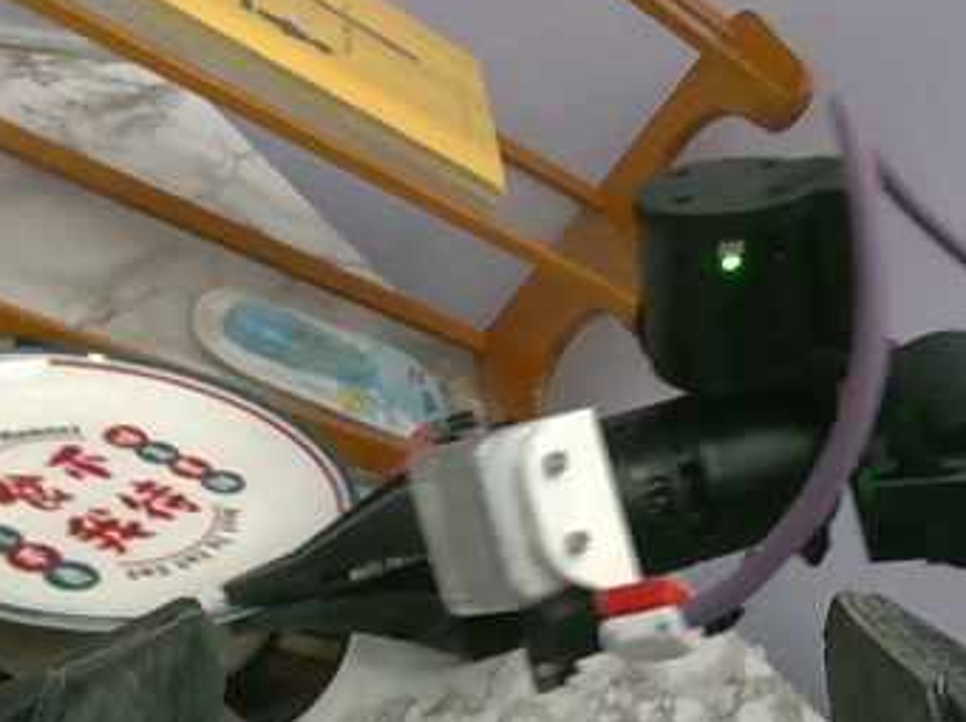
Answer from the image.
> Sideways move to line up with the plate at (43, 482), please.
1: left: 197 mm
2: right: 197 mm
1
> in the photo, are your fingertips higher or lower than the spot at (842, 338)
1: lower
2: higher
1
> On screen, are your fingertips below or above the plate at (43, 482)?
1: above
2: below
2
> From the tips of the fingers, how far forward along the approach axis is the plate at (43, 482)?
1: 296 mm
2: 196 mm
2
